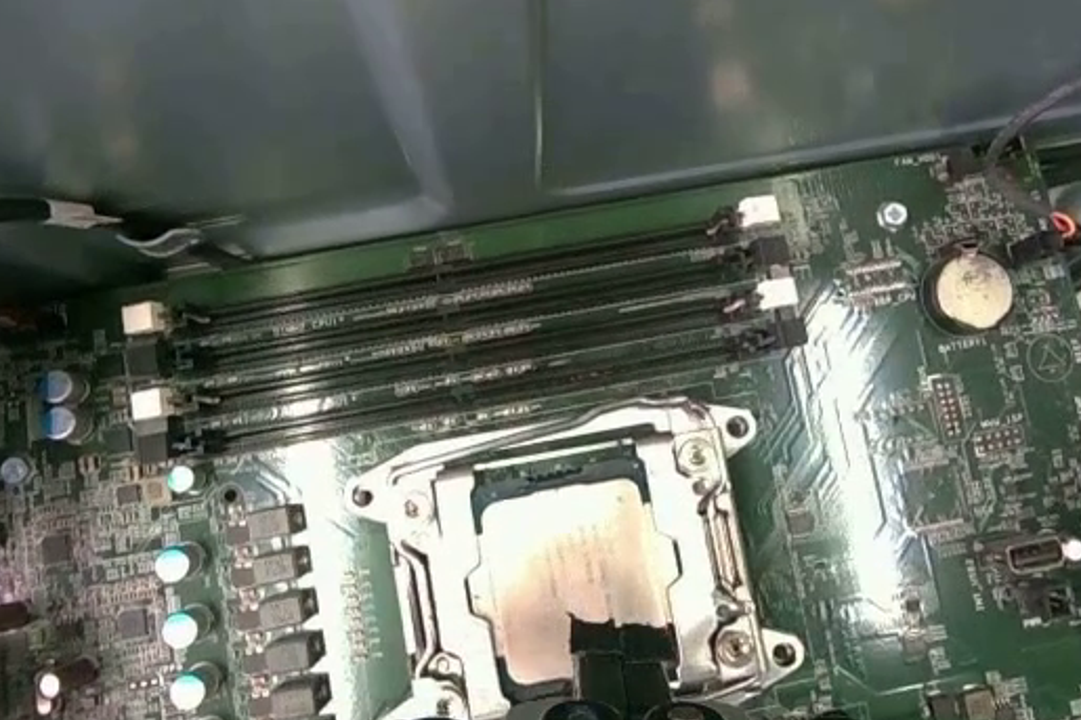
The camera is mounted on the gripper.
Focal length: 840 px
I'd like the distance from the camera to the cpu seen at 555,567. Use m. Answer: about 0.198 m
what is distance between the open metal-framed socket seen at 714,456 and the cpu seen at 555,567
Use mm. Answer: about 47 mm
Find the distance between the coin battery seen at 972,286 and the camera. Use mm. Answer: about 213 mm
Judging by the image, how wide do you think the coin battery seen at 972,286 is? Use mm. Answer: about 24 mm
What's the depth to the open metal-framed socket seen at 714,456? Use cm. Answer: about 20.6 cm
